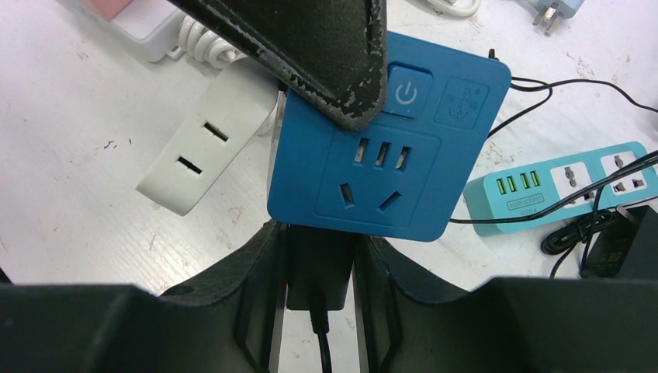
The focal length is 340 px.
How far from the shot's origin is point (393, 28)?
32.0cm

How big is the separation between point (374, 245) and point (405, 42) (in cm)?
6.0

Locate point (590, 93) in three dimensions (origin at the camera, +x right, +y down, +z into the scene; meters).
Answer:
(0.262, -0.092, 0.330)

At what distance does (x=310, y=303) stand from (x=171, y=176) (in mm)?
74

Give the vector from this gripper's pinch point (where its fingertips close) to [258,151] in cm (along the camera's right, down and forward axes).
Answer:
(-5.3, -4.6, 12.8)

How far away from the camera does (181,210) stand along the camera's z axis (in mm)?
96

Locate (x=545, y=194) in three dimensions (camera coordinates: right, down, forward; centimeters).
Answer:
(17.4, 0.7, 26.6)

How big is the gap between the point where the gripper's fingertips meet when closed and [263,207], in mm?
128

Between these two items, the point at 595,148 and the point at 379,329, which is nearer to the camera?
the point at 379,329

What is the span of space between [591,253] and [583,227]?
29 mm

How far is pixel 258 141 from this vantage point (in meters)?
0.28

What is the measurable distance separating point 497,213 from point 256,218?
0.19 meters

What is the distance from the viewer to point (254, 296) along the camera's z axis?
0.08m

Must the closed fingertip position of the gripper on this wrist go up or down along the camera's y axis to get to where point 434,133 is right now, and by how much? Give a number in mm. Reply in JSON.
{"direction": "up", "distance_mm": 33}

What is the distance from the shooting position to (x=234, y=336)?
0.07 m

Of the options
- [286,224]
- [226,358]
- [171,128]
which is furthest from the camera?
[171,128]

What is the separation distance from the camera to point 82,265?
0.24 m

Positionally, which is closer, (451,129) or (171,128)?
(451,129)

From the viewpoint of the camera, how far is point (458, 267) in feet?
0.91

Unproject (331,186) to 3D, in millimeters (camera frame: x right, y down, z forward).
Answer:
(1, 0, 96)

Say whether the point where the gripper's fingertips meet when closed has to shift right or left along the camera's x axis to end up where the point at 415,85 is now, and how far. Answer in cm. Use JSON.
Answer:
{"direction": "right", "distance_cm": 2.6}

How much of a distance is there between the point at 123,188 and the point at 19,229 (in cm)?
7.6

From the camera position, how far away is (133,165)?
10.39 inches

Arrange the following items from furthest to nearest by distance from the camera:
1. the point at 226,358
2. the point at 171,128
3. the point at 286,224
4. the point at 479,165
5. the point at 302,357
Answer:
1. the point at 479,165
2. the point at 171,128
3. the point at 302,357
4. the point at 286,224
5. the point at 226,358

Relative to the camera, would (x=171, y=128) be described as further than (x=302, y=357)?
Yes

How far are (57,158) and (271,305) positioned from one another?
25.0 centimetres

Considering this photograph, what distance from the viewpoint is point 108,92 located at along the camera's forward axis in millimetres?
274
